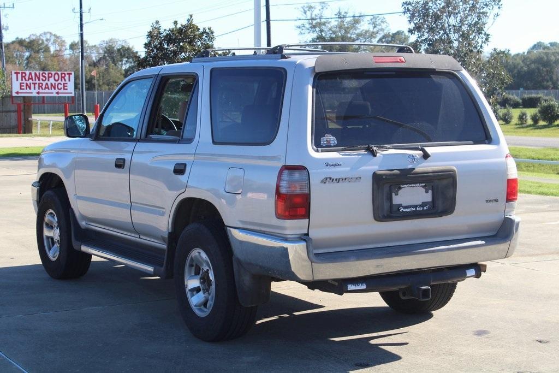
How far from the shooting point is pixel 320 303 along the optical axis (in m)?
6.74

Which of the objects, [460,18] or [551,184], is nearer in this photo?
[551,184]

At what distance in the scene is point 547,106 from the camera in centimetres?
4772

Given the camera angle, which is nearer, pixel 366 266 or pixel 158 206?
pixel 366 266

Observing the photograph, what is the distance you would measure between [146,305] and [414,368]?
8.48ft

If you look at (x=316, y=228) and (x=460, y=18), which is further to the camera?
(x=460, y=18)

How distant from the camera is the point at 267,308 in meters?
6.53

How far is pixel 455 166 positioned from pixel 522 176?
14.3 meters

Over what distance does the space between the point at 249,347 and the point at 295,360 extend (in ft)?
1.40

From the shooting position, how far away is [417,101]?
17.5ft

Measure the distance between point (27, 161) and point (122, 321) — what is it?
54.5 feet

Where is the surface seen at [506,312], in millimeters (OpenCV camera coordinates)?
(1936, 1069, 6449)

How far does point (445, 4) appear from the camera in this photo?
73.7 feet

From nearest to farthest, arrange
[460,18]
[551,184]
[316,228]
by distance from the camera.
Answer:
[316,228]
[551,184]
[460,18]

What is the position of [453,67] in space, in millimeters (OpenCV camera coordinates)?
(1271, -870, 5539)

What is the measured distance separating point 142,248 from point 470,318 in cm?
283

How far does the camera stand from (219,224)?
545 cm

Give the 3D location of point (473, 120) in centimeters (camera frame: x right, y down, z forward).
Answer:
(141, -48, 550)

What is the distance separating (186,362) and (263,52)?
22.2 feet

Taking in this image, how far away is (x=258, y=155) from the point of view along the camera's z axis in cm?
502

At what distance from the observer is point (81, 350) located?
17.3 feet

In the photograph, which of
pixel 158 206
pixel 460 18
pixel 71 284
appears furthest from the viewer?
pixel 460 18

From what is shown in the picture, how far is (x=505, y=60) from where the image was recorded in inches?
930
